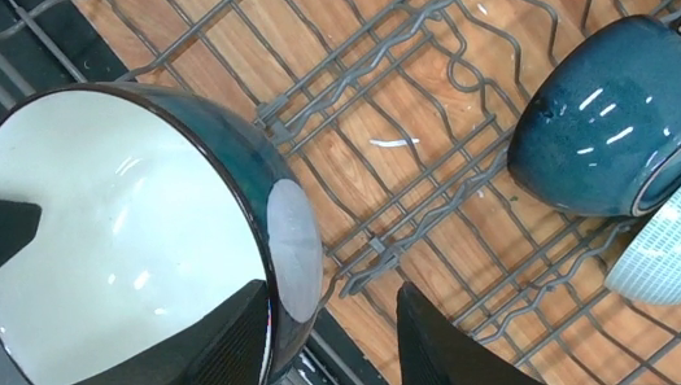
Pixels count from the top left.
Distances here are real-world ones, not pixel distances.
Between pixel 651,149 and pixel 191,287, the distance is 234 mm.
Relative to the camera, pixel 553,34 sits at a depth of 359 mm.
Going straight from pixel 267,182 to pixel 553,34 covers 277 mm.
